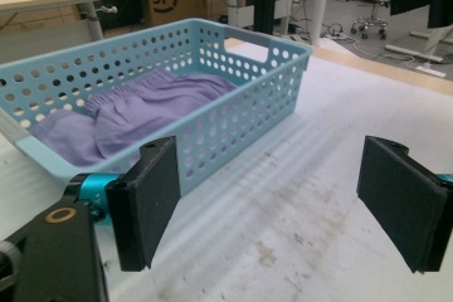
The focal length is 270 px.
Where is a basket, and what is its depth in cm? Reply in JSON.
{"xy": [44, 83], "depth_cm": 29.6}
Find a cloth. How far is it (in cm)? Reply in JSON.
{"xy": [135, 108], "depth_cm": 29.7}
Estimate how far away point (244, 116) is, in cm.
27.1
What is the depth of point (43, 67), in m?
0.289
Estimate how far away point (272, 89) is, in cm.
29.1
